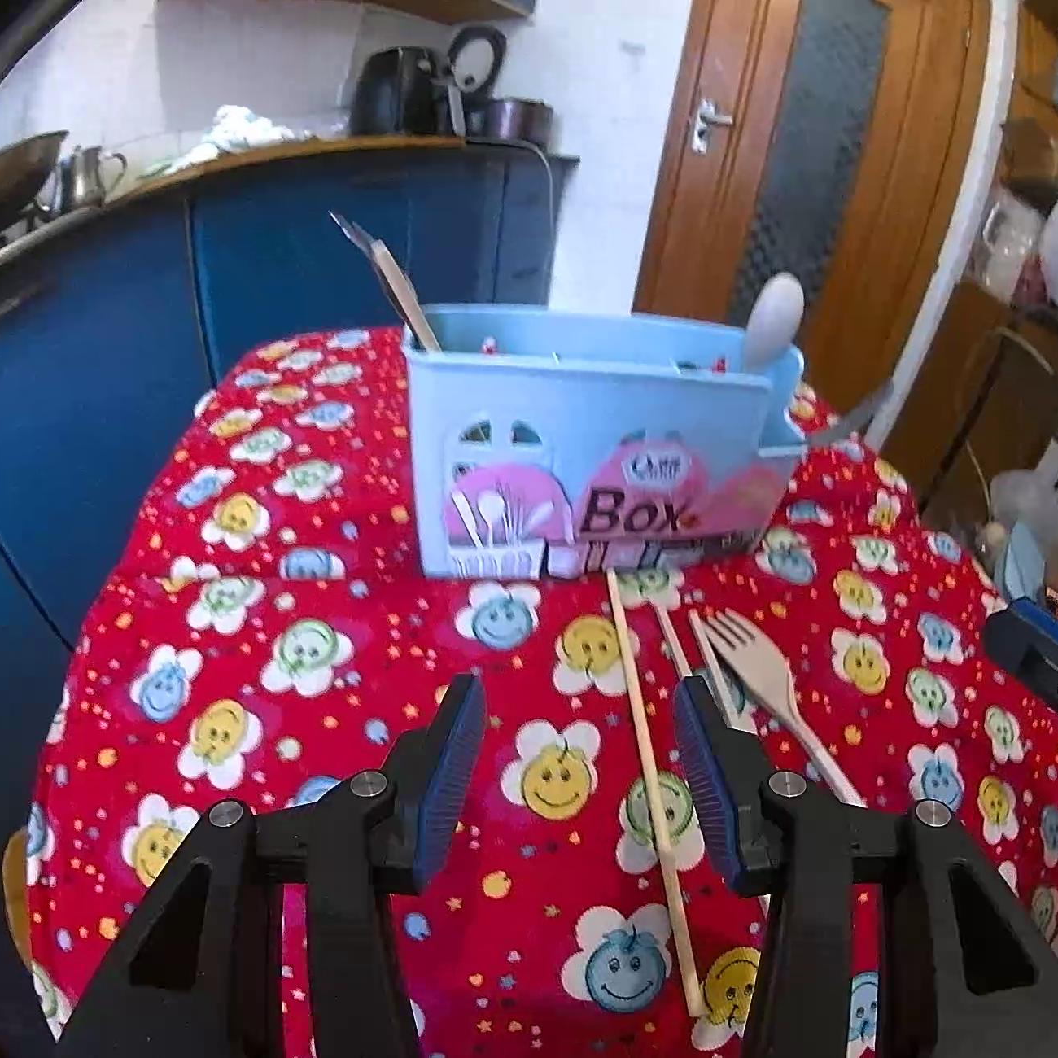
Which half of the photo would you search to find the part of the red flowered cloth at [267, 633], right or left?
left
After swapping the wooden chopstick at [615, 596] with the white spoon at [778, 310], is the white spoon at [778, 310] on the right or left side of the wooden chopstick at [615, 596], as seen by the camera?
left
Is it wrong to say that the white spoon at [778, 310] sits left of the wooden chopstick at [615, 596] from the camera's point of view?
yes
